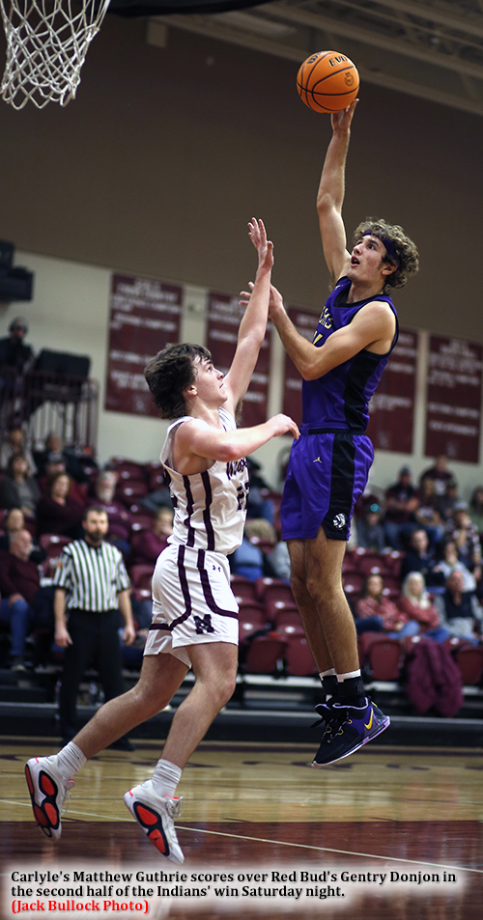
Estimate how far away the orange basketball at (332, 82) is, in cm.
488.7
